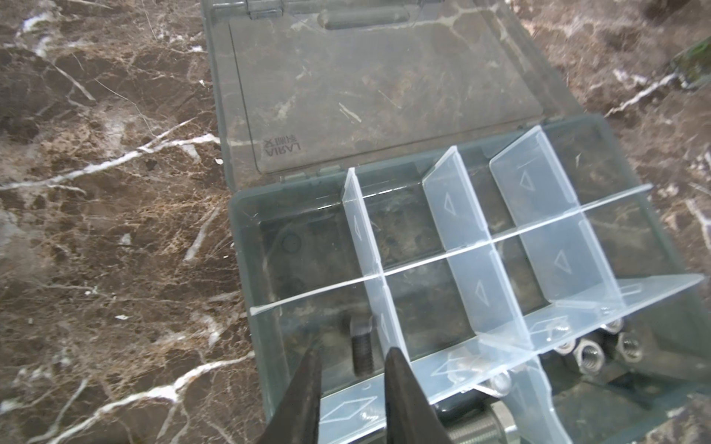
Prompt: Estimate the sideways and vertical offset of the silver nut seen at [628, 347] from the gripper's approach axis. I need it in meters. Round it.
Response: In the end effector's frame, pointing the fingers straight at the silver nut seen at [628, 347] calls for a shift of 0.23 meters right and 0.09 meters down.

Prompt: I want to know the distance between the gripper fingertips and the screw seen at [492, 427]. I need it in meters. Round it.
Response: The fingertips are 0.14 meters from the screw seen at [492, 427].

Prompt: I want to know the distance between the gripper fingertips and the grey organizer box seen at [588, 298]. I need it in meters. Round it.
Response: The fingertips are 0.19 meters from the grey organizer box seen at [588, 298].

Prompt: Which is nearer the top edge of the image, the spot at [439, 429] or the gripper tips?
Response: The gripper tips are nearer the top of the image than the spot at [439, 429].

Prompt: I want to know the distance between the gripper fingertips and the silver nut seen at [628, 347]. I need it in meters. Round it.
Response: The fingertips are 0.26 meters from the silver nut seen at [628, 347].

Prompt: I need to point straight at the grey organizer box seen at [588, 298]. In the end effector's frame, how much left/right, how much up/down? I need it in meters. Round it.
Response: To center the grey organizer box seen at [588, 298] on the tool axis, the gripper moves 0.17 meters right and 0.04 meters down.

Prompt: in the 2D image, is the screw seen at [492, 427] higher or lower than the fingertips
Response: In the 2D image, the screw seen at [492, 427] appears lower than the fingertips.

